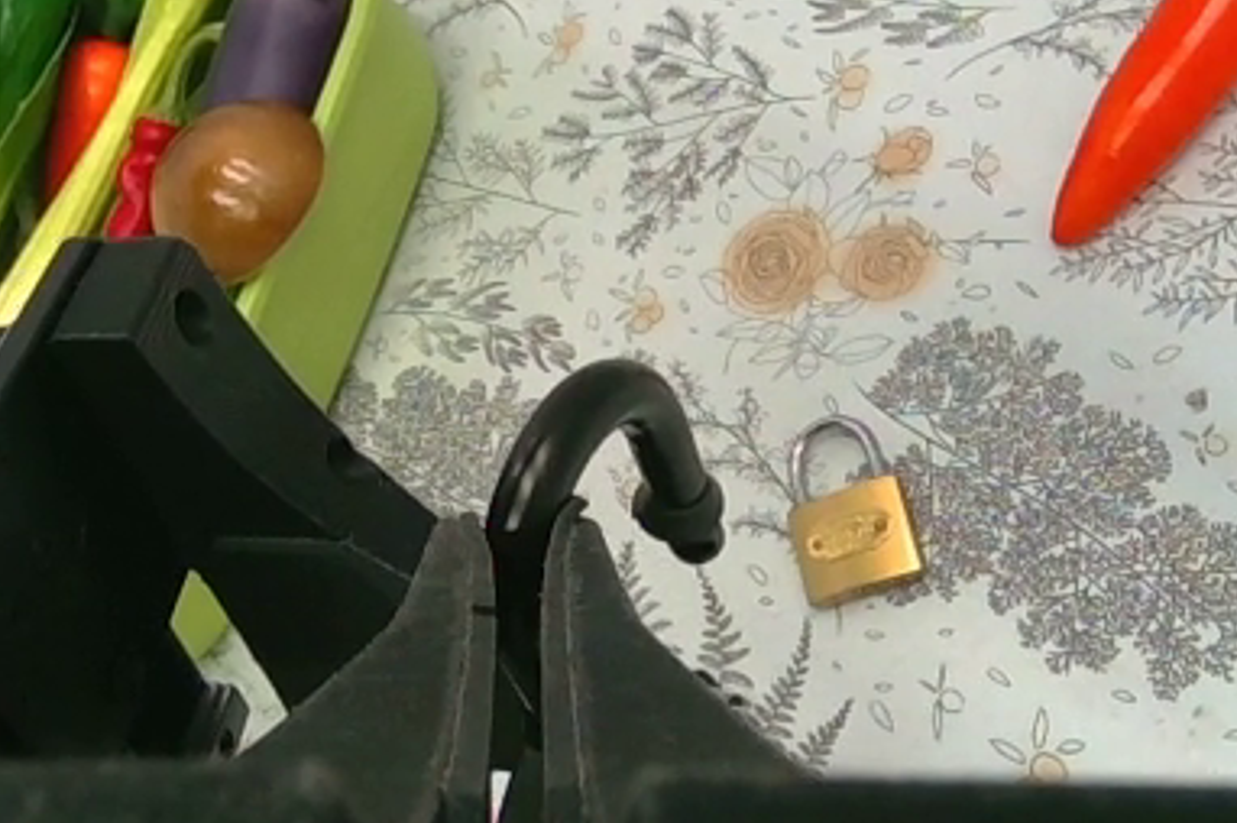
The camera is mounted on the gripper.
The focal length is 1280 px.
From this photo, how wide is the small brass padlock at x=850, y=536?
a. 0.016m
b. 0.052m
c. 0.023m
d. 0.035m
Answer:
d.
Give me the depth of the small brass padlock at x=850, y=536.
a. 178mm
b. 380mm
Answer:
b.
